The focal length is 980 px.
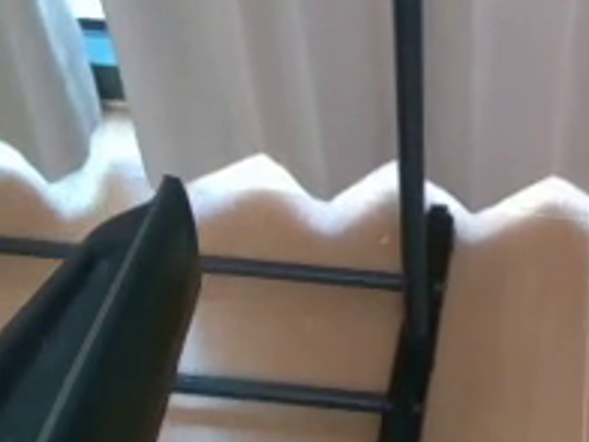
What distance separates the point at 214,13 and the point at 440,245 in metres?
0.342

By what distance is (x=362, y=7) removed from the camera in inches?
40.23

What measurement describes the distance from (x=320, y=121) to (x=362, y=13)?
0.128 meters

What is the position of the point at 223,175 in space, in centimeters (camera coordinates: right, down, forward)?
(-7.8, -5.3, 123.6)

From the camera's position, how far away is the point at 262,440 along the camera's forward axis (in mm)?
954

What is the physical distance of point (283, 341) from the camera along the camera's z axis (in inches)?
41.09

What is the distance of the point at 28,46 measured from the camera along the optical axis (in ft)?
3.675

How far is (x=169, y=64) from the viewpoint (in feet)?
3.562

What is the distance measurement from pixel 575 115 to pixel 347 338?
35.8 centimetres

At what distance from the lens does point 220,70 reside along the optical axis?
1.111 m

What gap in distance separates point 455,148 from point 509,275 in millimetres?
154

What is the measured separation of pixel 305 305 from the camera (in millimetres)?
1083

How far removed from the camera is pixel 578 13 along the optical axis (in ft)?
3.289

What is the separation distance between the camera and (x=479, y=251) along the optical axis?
1.118m

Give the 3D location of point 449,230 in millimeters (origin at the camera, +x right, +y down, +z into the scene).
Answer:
(179, 11, 1110)

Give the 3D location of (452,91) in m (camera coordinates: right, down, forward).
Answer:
(0.170, -0.136, 1.035)
